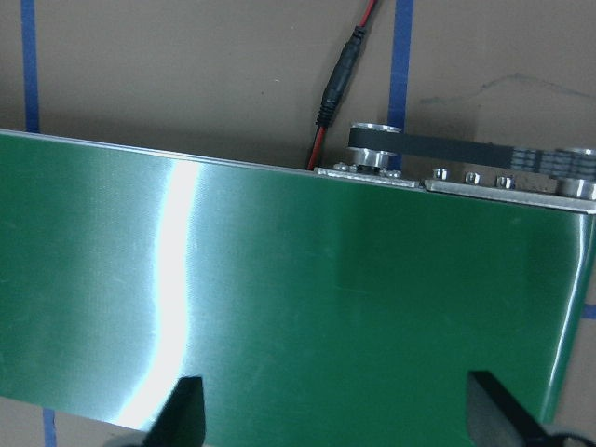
In this image, the depth of the surface at (122, 134) is roughly twenty-eight centimetres.
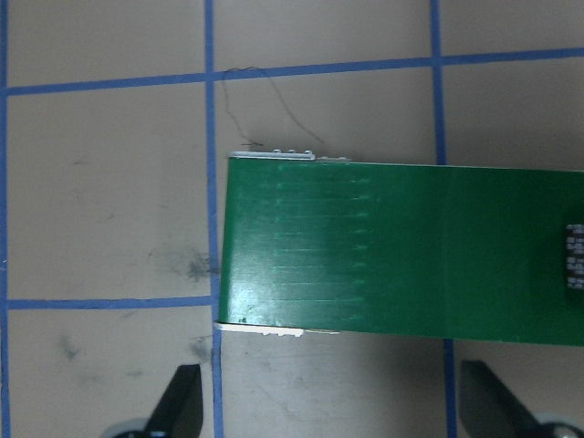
In this image, the depth of the surface at (212, 362) is roughly forty-five centimetres.
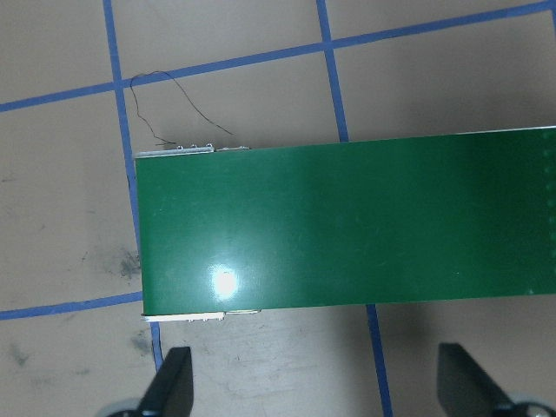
In this image, the depth of the surface at (380, 318) is roughly forty-four centimetres.
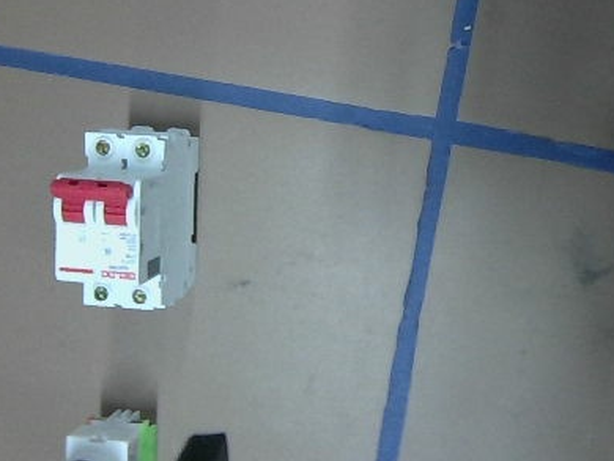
In this image, the depth of the surface at (133, 167) is roughly thirty-two centimetres.
